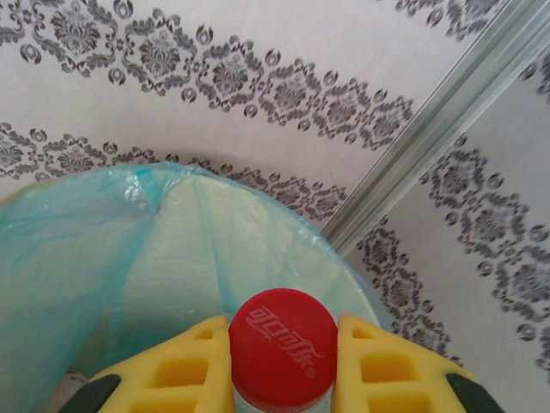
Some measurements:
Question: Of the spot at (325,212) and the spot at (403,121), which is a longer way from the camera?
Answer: the spot at (325,212)

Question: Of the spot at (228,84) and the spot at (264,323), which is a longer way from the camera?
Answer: the spot at (228,84)

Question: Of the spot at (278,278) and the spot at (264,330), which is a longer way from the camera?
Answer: the spot at (278,278)

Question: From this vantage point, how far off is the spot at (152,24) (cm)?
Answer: 25.4cm

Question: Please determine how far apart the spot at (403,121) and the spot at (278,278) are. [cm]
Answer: 22.3cm

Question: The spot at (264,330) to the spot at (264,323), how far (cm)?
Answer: 0.2cm

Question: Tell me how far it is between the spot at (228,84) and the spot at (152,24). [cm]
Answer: 7.6cm

